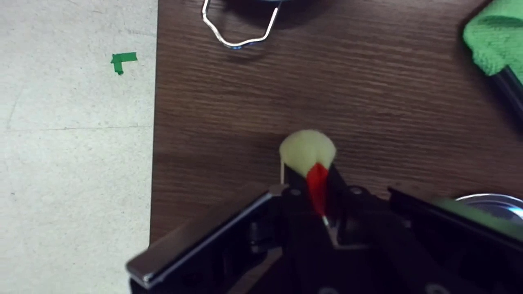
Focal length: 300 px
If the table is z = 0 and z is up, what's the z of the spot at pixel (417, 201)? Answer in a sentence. Relative to the table, the height of the spot at pixel (417, 201) is 7.8 cm.
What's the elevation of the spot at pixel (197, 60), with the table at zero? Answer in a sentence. Measured up from the table, the spot at pixel (197, 60) is at 0.0 cm.
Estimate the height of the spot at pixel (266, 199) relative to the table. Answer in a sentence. Measured up from the table, the spot at pixel (266, 199) is at 7.8 cm.
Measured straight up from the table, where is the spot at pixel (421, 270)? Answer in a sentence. Measured up from the table, the spot at pixel (421, 270) is at 12.2 cm.
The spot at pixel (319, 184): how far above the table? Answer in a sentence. Relative to the table, the height of the spot at pixel (319, 184) is 5.0 cm.
